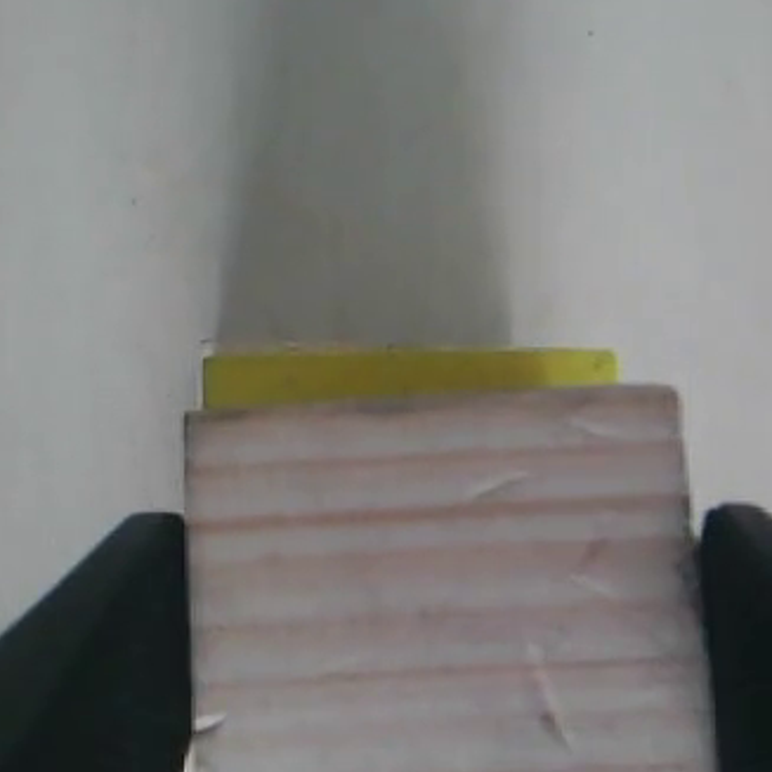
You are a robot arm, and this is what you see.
Checking: how far is the small pale wooden cube located at 452,666 from my camera right now? No need to be exact. Answer in a sentence. It's roughly 11cm from the lens.
